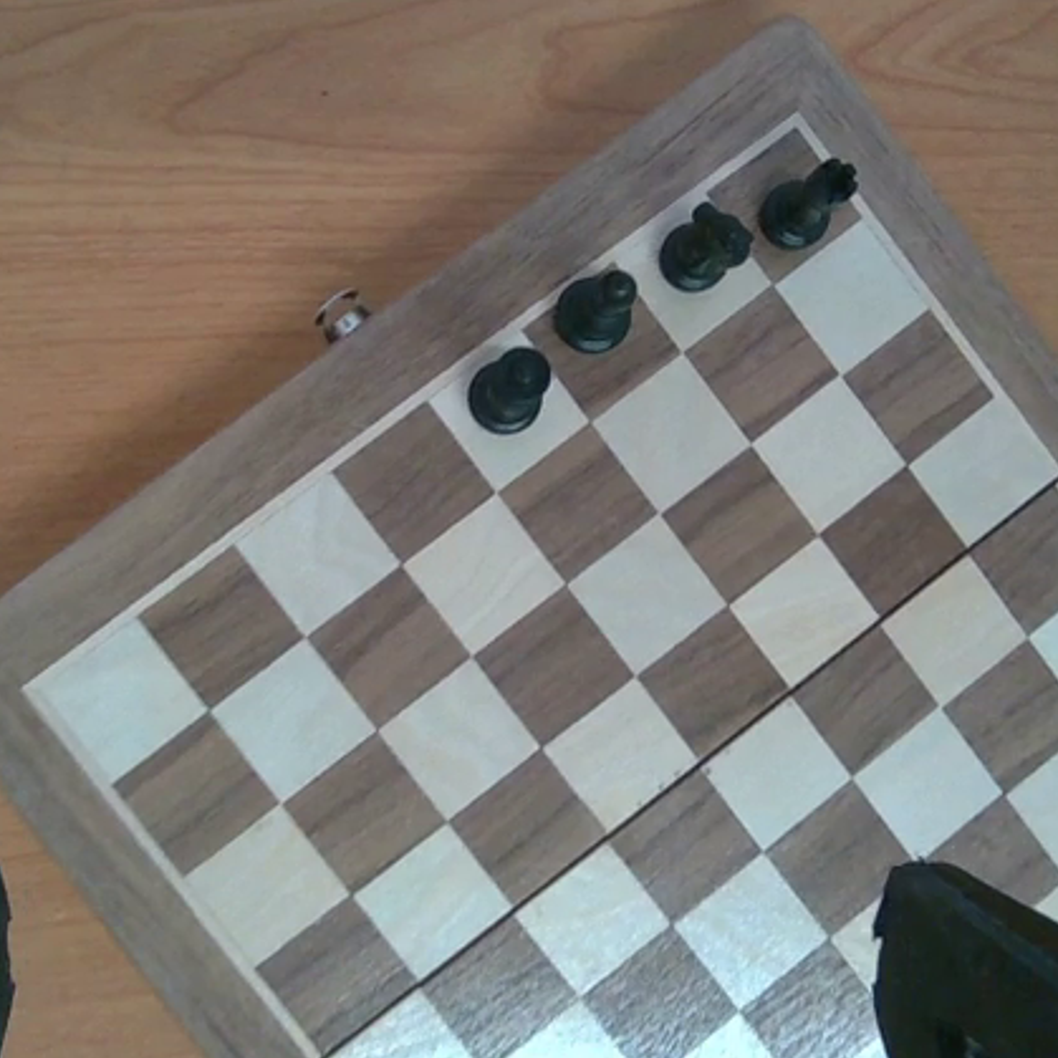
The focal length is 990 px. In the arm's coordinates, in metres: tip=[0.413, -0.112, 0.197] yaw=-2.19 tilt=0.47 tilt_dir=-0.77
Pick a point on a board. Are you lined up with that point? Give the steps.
Board: pixel (422, 728)
Going straight down, the gripper lands at: (399, 720)
Offset right in the picture ~ 0.005 m
Offset up in the picture ~ -0.002 m
Picture right, in the arm's axes = (cos(yaw), sin(yaw)) = (cos(-2.19), sin(-2.19)) = (-0.580, -0.814)
Picture up, in the arm's axes = (-sin(yaw), cos(yaw)) = (0.814, -0.580)
Move = offset right * picture right + offset up * picture up = 0.005 * (-0.580, -0.814) + (-0.002) * (0.814, -0.580) = (-0.005, -0.003) m
Target = tip + move = (0.413, -0.112) + (-0.005, -0.003) = (0.408, -0.115) m
Distance to move = sqrt((-0.005)**2 + (-0.003)**2) = 0.006 m
Lined up (within 0.02 m)? 0.006 < 0.02, so yes
